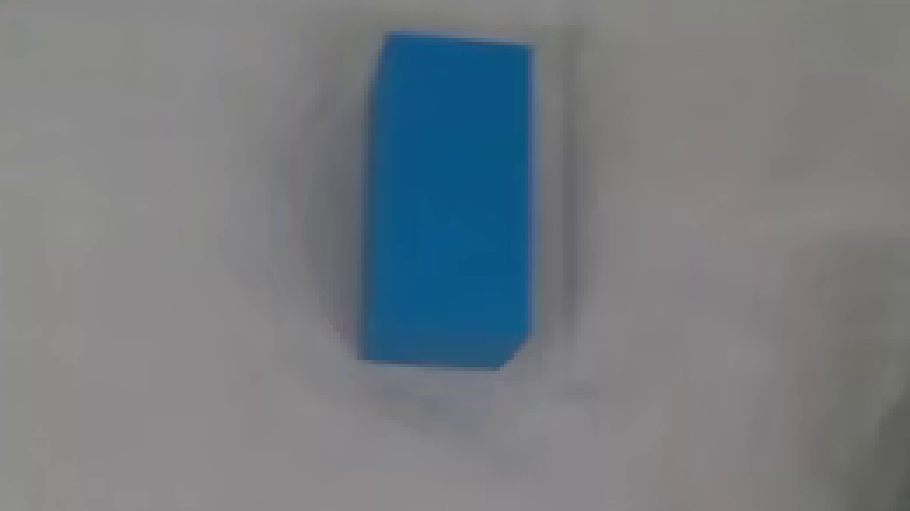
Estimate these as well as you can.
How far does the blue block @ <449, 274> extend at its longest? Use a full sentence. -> At its longest, the blue block @ <449, 274> measures roughly 8.4 centimeters.
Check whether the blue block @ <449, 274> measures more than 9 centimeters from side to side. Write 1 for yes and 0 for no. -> 0
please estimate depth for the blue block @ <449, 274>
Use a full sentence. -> The blue block @ <449, 274> has a depth from the camera of 34.4 centimeters.
